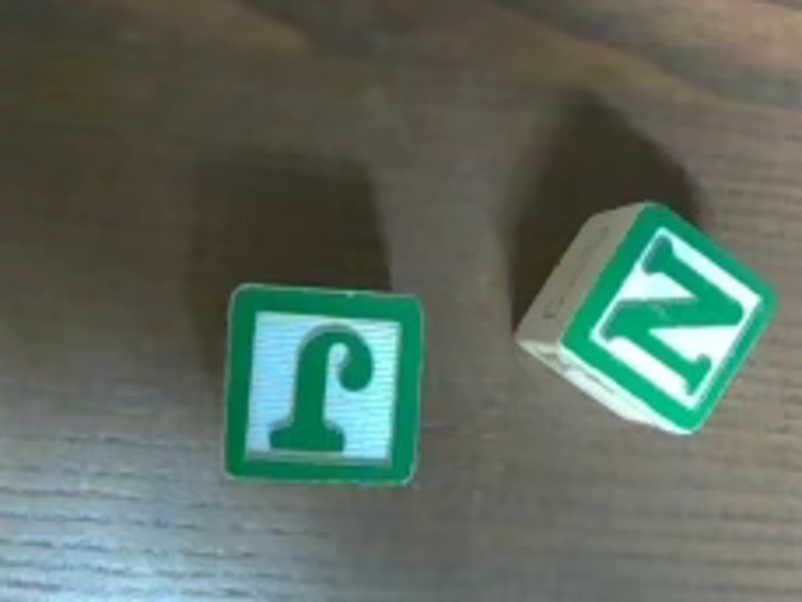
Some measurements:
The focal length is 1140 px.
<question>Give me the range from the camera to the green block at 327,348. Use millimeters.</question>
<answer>Its depth is about 178mm.</answer>
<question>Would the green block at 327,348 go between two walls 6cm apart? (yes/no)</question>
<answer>yes</answer>
